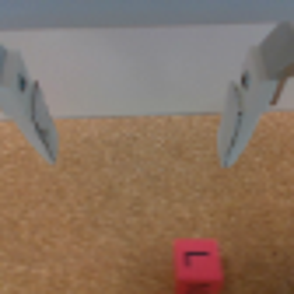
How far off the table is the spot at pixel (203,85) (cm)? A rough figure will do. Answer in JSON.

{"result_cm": 4}

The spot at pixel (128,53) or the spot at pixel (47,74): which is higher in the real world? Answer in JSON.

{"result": "spot at pixel (128,53)"}

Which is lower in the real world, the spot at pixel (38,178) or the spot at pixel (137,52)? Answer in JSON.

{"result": "spot at pixel (38,178)"}

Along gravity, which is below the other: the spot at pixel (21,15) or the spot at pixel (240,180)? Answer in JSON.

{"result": "spot at pixel (240,180)"}

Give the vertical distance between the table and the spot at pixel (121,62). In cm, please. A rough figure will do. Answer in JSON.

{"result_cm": 7}

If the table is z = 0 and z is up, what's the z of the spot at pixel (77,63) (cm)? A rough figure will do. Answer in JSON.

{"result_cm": 7}

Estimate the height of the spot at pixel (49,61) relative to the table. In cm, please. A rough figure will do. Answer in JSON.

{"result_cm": 7}

